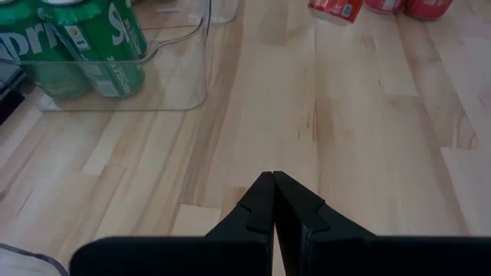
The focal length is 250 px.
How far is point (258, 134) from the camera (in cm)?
29.5
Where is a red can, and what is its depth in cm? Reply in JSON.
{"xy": [418, 11], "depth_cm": 41.1}
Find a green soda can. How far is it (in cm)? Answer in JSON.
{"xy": [28, 37], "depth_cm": 24.7}
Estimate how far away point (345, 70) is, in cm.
35.4
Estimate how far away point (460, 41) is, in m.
0.39
